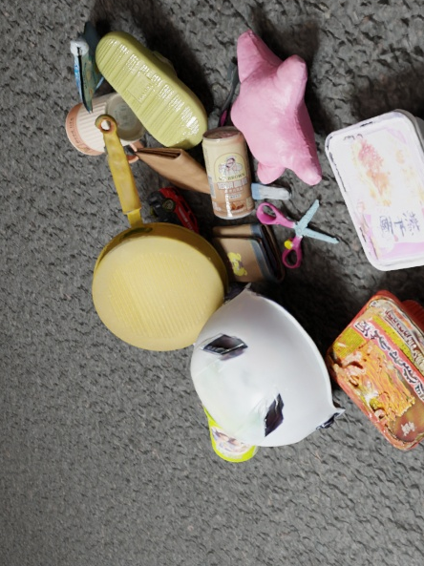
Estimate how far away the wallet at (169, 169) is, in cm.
124.7
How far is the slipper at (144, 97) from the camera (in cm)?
120.2
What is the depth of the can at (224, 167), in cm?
118.4
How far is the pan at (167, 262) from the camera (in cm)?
125.5
